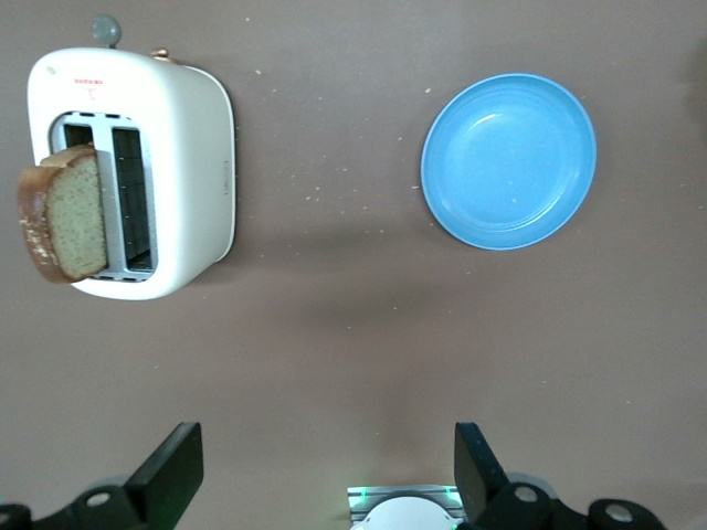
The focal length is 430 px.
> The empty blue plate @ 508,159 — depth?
50.6cm
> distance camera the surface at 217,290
57.9cm
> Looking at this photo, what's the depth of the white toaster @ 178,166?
37.4cm
